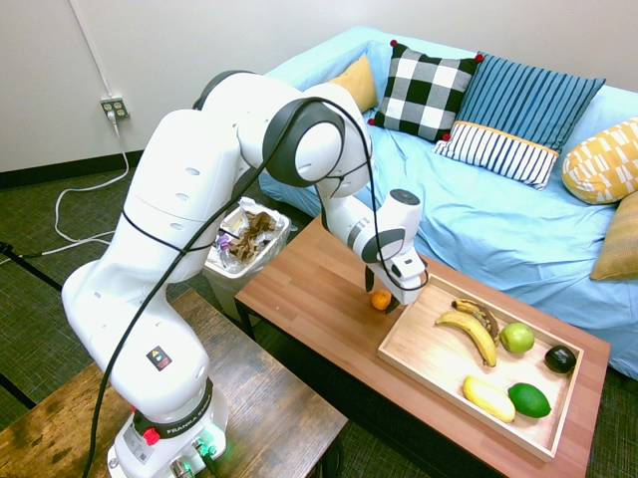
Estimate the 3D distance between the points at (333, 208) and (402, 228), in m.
0.150
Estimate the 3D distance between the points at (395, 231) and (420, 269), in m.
0.143
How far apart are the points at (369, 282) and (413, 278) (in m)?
0.185
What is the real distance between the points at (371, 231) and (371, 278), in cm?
28.5
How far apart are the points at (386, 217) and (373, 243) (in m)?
0.064
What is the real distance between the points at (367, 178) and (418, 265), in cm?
36.2
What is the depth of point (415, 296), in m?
0.949
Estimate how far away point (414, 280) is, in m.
0.922
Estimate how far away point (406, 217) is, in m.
0.838
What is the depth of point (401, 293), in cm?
95.3
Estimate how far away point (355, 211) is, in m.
0.856
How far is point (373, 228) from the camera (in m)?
0.819
